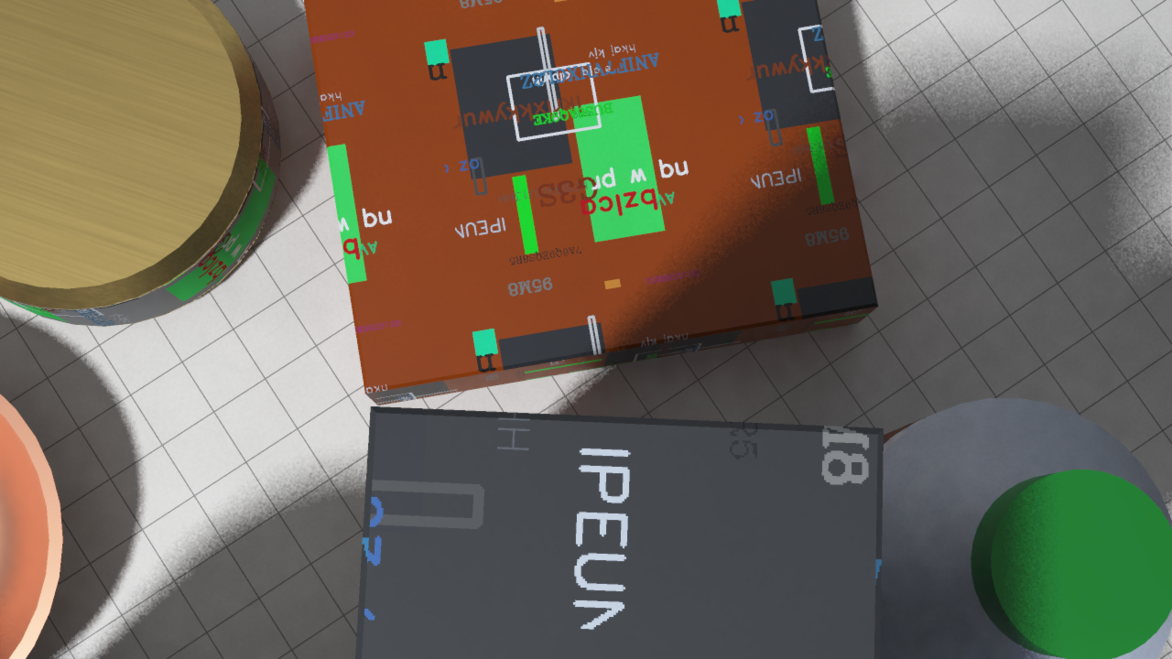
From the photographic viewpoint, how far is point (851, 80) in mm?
422

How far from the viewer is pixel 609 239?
385 millimetres

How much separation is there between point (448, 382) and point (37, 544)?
10.3 centimetres

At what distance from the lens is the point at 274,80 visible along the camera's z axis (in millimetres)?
420

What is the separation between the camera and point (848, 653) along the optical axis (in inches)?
7.32

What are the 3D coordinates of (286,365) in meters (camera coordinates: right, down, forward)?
(-0.073, 0.009, 0.409)

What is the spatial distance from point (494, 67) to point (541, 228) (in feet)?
0.130

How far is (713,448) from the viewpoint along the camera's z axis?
0.189 metres

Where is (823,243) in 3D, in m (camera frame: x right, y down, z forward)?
(0.055, -0.020, 0.386)

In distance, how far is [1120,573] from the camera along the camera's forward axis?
0.264m

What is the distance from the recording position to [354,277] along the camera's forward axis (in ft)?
1.257

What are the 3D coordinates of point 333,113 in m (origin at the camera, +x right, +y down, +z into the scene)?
(-0.058, -0.050, 0.389)

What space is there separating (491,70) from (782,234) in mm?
78

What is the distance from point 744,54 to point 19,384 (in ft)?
0.629

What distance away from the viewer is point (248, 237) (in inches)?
15.84

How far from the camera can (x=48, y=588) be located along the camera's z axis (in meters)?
0.372

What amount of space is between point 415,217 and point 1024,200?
0.499 feet

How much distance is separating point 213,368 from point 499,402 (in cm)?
7.0
